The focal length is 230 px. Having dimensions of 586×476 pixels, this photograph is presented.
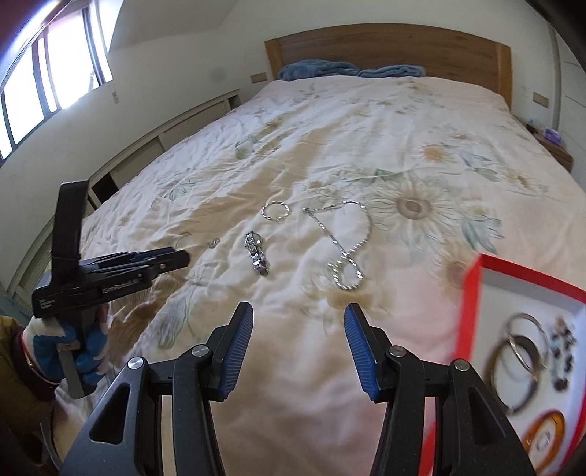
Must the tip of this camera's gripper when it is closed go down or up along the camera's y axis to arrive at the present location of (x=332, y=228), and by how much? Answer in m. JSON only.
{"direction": "up", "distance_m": 0.062}

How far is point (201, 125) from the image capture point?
1.55 meters

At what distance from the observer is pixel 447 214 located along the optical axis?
0.24m

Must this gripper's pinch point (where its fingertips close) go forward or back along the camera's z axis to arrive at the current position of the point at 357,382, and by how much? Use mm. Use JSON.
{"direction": "forward", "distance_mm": 26}

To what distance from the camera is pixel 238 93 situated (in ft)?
5.85

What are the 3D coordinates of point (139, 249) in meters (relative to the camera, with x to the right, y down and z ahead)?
(-0.272, 0.000, 0.317)

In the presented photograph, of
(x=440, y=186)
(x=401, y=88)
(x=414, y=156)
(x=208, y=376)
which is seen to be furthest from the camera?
(x=401, y=88)

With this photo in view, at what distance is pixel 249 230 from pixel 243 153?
0.30 meters

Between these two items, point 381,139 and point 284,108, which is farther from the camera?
point 284,108

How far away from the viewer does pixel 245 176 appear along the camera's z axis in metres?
0.37

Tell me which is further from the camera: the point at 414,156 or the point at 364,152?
the point at 364,152

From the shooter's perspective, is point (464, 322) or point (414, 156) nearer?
point (464, 322)

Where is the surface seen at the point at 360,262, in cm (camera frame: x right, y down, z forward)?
(6.5, 1.4, 22.8)

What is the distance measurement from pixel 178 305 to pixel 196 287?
0.106 ft

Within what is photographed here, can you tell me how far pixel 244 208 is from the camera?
34.2 centimetres

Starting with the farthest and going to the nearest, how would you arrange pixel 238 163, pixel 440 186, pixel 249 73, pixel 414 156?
pixel 249 73 → pixel 238 163 → pixel 414 156 → pixel 440 186

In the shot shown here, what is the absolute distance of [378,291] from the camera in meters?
0.20

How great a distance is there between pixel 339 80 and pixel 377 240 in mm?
1214

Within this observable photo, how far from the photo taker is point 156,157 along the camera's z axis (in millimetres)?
1312

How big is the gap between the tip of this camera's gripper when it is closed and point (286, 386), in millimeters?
88

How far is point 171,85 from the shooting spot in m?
1.15

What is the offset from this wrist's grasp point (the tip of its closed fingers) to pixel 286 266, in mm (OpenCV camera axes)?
(-14, -17, 127)

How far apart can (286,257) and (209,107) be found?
193.0 centimetres

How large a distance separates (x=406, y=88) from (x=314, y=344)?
3.761 ft

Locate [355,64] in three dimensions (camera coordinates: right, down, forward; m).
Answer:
(0.392, -1.284, 1.139)

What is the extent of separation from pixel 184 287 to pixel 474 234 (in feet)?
1.21

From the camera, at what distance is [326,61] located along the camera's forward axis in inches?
42.91
